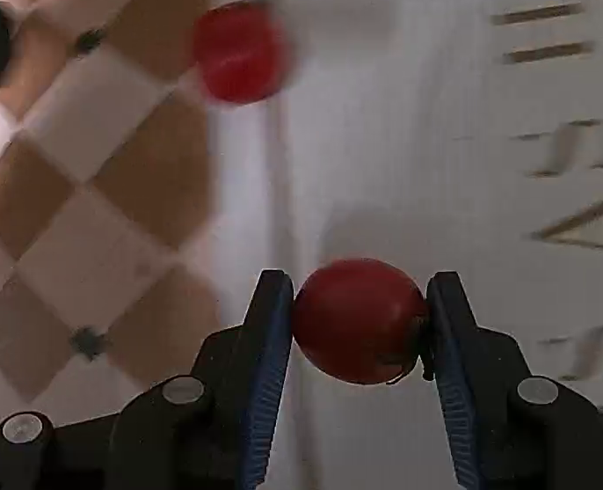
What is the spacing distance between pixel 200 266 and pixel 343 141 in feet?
0.209

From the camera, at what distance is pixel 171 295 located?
0.187 m

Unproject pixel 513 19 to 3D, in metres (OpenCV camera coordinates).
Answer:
(0.066, -0.069, 0.149)

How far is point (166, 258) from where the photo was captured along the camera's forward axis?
18.8 cm

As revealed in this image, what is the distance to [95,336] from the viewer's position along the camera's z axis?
0.199 metres

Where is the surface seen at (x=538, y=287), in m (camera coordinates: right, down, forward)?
(0.067, 0.014, 0.146)

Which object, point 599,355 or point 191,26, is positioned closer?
point 599,355

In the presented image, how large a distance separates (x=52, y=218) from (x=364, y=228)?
0.427 ft

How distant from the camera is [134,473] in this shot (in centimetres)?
6.8

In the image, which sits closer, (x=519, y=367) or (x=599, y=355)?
(x=519, y=367)

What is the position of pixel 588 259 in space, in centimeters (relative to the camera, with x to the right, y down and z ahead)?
(8.1, 0.7, 14.1)

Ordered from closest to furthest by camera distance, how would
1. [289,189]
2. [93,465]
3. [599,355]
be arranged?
[93,465], [599,355], [289,189]

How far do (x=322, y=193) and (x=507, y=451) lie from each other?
0.112 m

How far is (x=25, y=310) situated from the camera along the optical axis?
213 mm

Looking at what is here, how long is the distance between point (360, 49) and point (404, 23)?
17mm

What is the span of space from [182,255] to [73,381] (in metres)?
0.075

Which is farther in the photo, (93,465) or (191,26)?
(191,26)

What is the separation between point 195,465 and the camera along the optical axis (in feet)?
0.245

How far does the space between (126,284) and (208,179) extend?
5.1 cm

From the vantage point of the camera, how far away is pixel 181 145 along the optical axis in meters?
0.188

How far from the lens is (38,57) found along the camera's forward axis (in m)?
0.219

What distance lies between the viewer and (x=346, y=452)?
0.164m

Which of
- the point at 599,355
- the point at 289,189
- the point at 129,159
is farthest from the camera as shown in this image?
the point at 129,159
